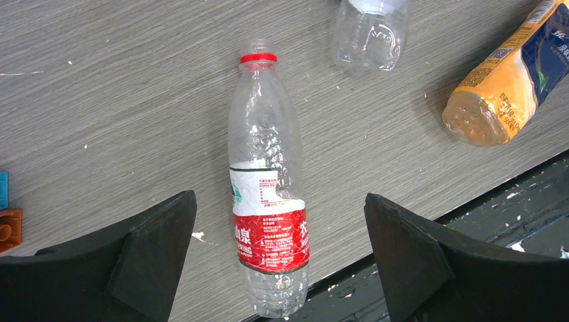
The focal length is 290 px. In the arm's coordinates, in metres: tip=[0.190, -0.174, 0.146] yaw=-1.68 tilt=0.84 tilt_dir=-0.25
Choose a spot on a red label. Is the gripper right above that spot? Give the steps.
Red label: at (271, 236)
Going straight down, the gripper lands at: (265, 182)
Error right in the image ≈ 0.005 m
Error up in the image ≈ -0.043 m
Image right, in the arm's axes = (cos(yaw), sin(yaw)) = (cos(-1.68), sin(-1.68)) = (-0.109, -0.994)
Image up, in the arm's axes = (-sin(yaw), cos(yaw)) = (0.994, -0.109)
Move = error right · image right + error up · image up = 0.005 · (-0.109, -0.994) + (-0.043) · (0.994, -0.109) = (-0.043, 0.000) m
Goal = tip + move = (0.190, -0.174) + (-0.043, 0.000) = (0.147, -0.174) m
Distance to move = √((-0.043)² + 0.000²) = 0.043 m
Lined up (within 0.02 m)? 0.043 ≥ 0.02, so no
